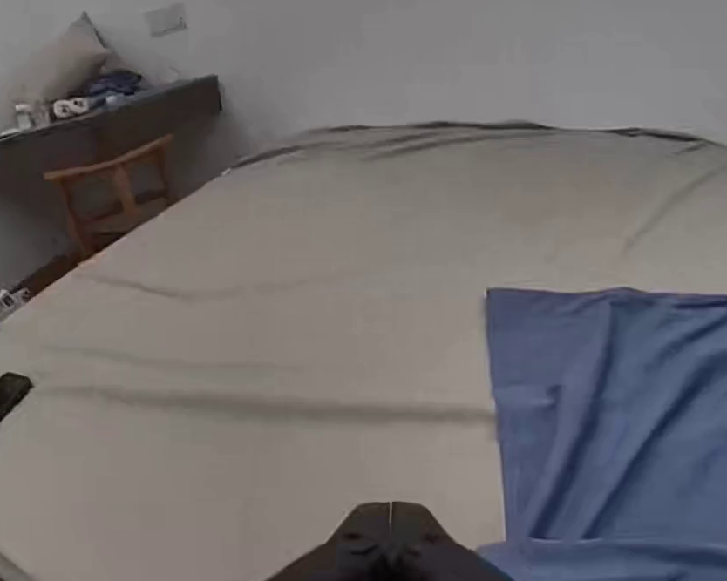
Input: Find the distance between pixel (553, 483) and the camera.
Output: 14.1 inches
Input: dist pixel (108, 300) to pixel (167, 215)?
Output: 15.0 inches
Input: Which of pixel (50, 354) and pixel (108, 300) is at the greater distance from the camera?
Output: pixel (108, 300)
